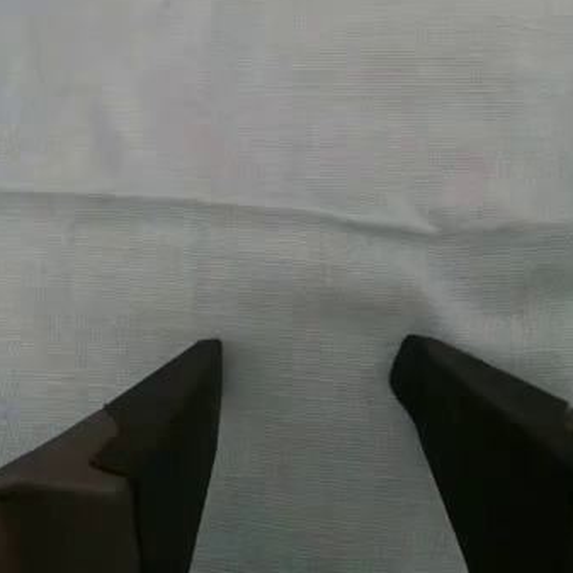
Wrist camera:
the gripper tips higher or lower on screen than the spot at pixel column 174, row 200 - Lower
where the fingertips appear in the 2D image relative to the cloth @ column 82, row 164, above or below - Below
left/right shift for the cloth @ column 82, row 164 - Left by 0.051 meters
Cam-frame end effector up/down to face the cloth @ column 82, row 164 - Up
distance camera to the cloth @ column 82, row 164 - 0.121 meters
